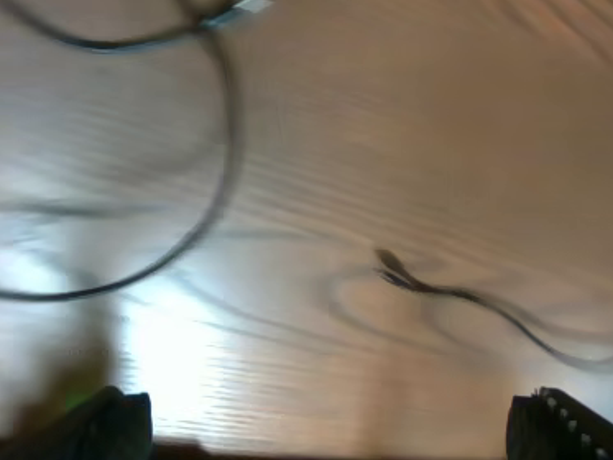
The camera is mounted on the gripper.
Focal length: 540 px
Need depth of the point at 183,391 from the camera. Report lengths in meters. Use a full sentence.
By my estimate, the point at 183,391 is 0.405 m from the camera.
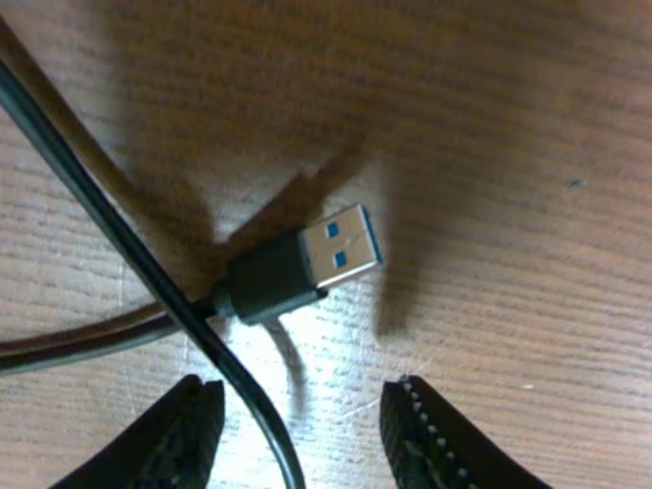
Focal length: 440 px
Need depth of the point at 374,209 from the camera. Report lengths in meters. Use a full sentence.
By my estimate, the point at 374,209 is 0.091 m from the camera.
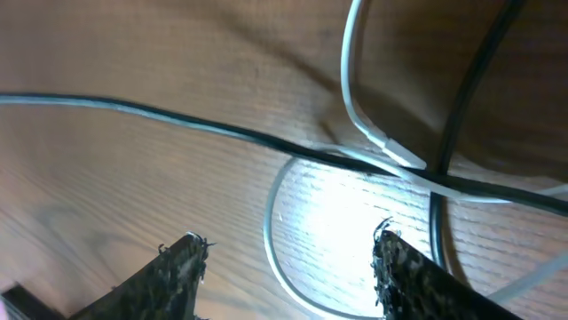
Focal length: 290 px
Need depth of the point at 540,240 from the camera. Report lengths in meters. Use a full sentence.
By my estimate, the point at 540,240 is 0.106 m from the camera.
